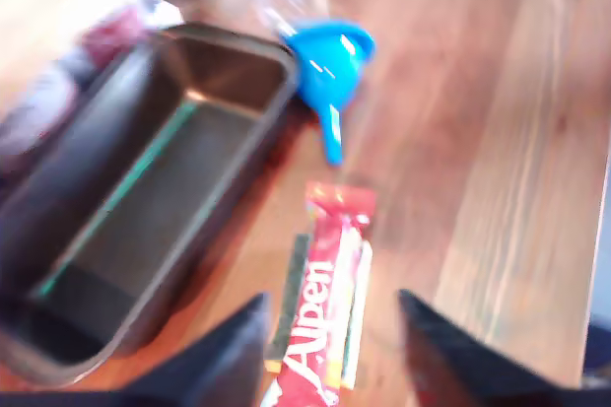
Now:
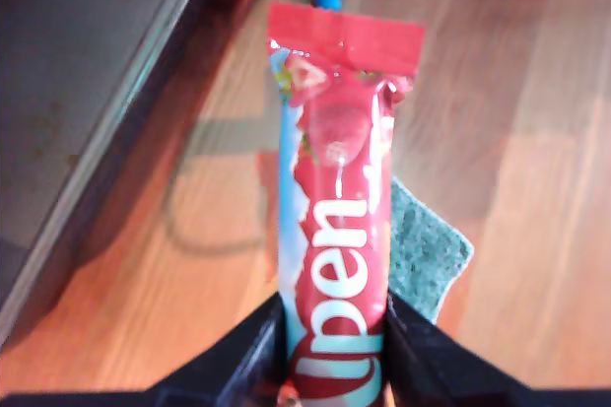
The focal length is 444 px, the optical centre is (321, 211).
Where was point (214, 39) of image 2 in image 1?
[265, 180]
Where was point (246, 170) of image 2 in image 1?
[275, 253]
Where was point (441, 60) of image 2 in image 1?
[403, 187]
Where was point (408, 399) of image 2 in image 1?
on the gripper
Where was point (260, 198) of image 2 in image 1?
[282, 270]
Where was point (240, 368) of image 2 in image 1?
on the gripper
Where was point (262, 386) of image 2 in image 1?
on the gripper
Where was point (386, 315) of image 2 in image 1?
on the gripper
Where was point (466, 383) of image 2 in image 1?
on the gripper
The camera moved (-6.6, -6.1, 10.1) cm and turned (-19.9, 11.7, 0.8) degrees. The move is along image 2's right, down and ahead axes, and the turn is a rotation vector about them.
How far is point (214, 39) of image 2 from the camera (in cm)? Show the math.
In image 1: (265, 180)
Lens distortion: small
Without the rotation = (265, 180) rotated by (19.9, -11.7, -0.8) degrees = (156, 9)
Shift in x = 156 - 214 = -58 px
Pixels from centre = 156 - 321 = -165 px
Depth = (focal length · move right - pixels from centre · move ahead) / shift = (444 · (-6.6) - (-165) · 10.1) / (-58) = (-2930.4 - (-1666.5)) / (-58) = -1263.9 / (-58) = 21.8 cm
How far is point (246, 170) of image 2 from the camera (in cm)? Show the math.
In image 1: (275, 253)
Lens distortion: small
Without the rotation = (275, 253) rotated by (19.9, -11.7, -0.8) degrees = (176, 95)
Shift in y = 95 - 170 = -75 px
Pixels from centre = 95 - 211 = -116 px
Depth = (focal length · move down - pixels from centre · move ahead) / shift = (444 · (-6.1) - (-116) · 10.1) / (-75) = (-2708.4 - (-1171.6)) / (-75) = -1536.8 / (-75) = 20.5 cm
